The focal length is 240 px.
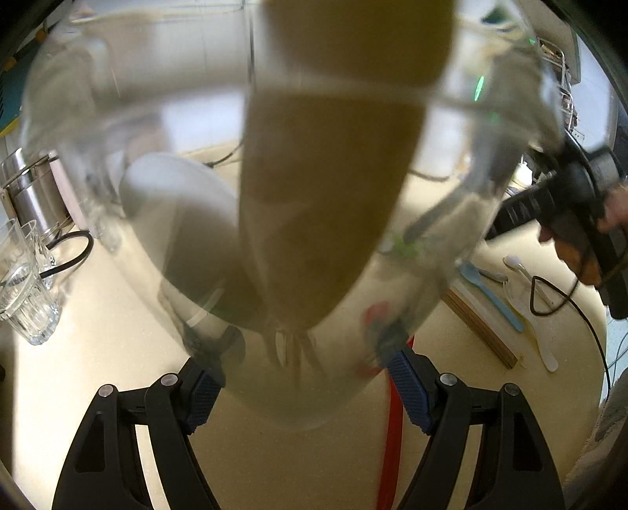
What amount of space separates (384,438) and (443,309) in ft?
0.39

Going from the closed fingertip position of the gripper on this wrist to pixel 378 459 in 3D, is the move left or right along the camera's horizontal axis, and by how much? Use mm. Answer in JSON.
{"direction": "right", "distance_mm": 39}

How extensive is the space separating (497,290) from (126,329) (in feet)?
1.13

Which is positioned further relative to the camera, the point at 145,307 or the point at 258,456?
the point at 145,307

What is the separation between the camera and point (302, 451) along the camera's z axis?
0.339ft

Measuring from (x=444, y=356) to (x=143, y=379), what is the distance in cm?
21.2

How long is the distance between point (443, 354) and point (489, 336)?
5.2 cm

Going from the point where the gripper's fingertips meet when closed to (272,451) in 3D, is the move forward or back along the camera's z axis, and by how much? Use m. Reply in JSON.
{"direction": "back", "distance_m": 0.028}

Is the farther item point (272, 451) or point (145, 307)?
point (145, 307)

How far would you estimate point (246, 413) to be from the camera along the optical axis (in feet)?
0.39

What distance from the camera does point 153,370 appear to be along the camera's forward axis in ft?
0.42

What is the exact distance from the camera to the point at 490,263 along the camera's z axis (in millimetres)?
224

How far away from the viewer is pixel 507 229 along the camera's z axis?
94 millimetres

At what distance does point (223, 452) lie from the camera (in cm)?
9.8

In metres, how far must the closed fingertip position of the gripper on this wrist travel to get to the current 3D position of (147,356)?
0.12

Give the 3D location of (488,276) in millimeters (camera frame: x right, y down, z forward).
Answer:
(192, 13, 207)

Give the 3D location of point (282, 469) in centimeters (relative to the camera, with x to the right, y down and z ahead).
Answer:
(-1.5, 11.0, 9.5)

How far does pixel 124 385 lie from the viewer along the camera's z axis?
0.379 ft

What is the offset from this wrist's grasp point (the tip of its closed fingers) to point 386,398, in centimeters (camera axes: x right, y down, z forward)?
(4.8, 4.7, -0.4)

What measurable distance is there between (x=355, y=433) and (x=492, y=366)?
0.391ft

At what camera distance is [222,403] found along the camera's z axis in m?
0.12

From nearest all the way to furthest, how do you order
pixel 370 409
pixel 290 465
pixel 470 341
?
pixel 290 465
pixel 370 409
pixel 470 341

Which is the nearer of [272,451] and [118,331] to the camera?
[272,451]

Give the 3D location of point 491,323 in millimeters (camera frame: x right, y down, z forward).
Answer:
(160, 52, 163)

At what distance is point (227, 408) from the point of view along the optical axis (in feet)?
0.39

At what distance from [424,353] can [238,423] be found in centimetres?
13.0

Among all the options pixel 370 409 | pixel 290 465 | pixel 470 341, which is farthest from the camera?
pixel 470 341
